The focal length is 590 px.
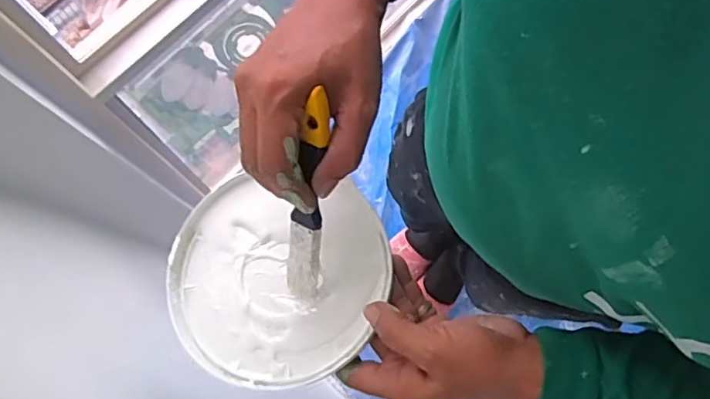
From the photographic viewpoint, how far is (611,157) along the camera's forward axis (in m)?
0.237

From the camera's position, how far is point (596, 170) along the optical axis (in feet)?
0.813

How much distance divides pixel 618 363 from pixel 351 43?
27.5cm

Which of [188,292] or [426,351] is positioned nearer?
[426,351]

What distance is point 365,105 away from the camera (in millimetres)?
360

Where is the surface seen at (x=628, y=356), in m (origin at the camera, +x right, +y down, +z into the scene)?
(0.185, 0.107, 0.384)

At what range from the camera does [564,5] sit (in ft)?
0.740

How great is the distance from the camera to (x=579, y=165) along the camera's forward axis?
0.841 feet

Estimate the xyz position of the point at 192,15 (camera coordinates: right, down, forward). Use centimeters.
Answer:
(-22.1, -25.2, 82.2)

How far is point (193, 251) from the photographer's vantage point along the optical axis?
0.486 meters

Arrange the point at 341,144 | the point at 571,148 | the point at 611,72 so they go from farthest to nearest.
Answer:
1. the point at 341,144
2. the point at 571,148
3. the point at 611,72

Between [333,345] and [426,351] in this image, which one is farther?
[333,345]

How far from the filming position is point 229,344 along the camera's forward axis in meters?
0.456

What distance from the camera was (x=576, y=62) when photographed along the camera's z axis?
0.233 m

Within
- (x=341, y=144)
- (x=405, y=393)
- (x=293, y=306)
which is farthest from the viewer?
(x=293, y=306)

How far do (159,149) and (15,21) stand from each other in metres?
0.356

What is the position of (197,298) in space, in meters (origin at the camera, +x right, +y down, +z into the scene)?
(-0.123, 0.077, 0.473)

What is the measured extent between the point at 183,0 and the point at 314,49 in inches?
21.32

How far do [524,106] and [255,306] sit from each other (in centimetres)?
27.4

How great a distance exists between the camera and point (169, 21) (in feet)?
2.665

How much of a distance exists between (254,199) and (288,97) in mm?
158

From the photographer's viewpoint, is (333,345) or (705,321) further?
(333,345)

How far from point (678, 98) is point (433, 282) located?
4.122 feet
